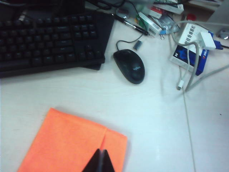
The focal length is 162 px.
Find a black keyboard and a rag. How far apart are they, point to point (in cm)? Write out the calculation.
Black keyboard: at (46, 36), depth ≈ 38.4 cm
Rag: at (72, 143), depth ≈ 31.6 cm
Offset in the image plane ≈ 24.3 cm
Depth offset = 38.4 - 31.6 = 6.8 cm
Distance = √(offset in the image plane² + depth offset²) = √(24.3² + 6.8²) = 25.2 cm
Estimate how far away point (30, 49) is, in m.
0.368
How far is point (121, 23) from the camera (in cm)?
52.4
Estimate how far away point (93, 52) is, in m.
0.401
